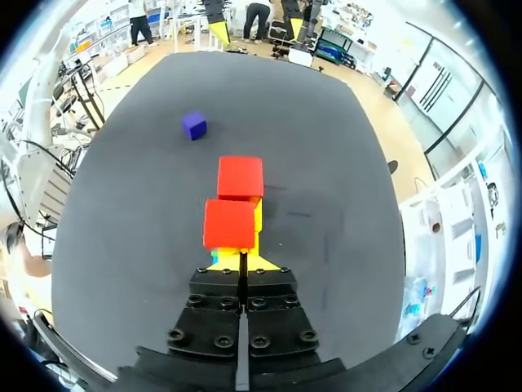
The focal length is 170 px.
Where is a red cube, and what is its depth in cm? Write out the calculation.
Location: (229, 226)
Edges: (204, 224), (254, 224)
Span in pixels = 254 - 204 = 50 px
Actual span ~ 2.9 cm
Distance = focal length * actual span / span in pixels = 170 * 2.9 / 50 = 9.9 cm
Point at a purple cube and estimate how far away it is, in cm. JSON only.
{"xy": [194, 122], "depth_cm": 24.5}
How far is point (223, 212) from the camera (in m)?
0.10
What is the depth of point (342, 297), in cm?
18.8
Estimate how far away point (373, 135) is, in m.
0.36
